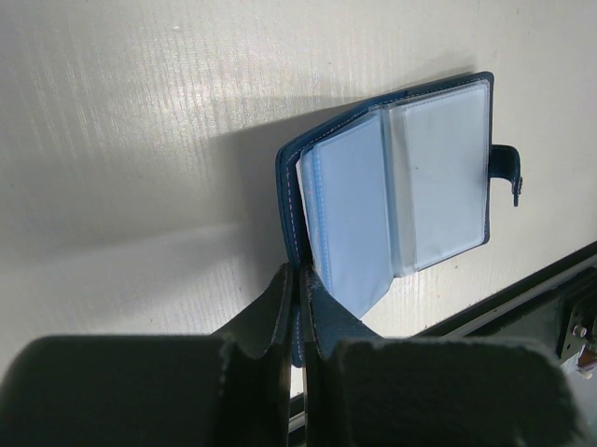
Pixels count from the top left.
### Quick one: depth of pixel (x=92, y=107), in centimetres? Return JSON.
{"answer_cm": 11.9}

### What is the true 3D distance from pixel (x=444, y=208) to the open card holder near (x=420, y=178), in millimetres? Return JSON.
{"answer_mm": 26}

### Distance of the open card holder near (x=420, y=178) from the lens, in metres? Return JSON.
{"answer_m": 0.168}

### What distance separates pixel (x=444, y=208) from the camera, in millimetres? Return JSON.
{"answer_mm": 183}

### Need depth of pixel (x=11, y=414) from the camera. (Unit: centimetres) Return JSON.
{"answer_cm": 2.7}

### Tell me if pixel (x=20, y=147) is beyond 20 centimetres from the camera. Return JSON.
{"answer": false}

